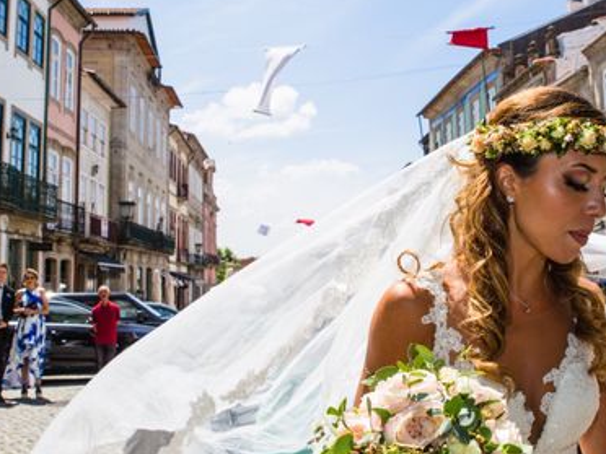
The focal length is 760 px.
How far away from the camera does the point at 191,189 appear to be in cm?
6505

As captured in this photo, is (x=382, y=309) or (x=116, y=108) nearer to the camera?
(x=382, y=309)

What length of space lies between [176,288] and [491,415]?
56703 millimetres

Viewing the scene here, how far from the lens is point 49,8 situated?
27.6 m

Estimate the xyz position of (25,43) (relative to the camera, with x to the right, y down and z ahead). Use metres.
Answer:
(-8.95, -5.97, 25.63)

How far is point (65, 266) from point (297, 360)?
29.6 metres

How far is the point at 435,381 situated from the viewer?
152 centimetres

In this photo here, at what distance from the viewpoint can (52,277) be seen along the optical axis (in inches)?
1137

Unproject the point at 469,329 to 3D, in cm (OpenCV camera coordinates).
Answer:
(41, 25, 184)

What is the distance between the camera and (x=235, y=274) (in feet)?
9.45

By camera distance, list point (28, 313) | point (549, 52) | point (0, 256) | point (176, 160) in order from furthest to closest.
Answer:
point (176, 160) → point (549, 52) → point (0, 256) → point (28, 313)

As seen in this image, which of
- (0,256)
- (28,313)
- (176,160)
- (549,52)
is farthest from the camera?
(176,160)

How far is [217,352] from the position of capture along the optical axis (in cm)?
261

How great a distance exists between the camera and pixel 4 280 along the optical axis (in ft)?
39.0

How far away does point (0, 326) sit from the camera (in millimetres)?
11640

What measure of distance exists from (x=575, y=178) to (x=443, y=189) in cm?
80

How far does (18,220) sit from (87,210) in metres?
9.54

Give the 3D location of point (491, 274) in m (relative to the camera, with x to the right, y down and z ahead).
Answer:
(0.48, 0.12, 1.92)

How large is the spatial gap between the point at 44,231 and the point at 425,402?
27.0 meters

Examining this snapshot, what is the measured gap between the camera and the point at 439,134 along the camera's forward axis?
175ft

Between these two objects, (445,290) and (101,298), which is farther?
(101,298)

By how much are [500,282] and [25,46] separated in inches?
1032

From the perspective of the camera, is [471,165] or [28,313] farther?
[28,313]
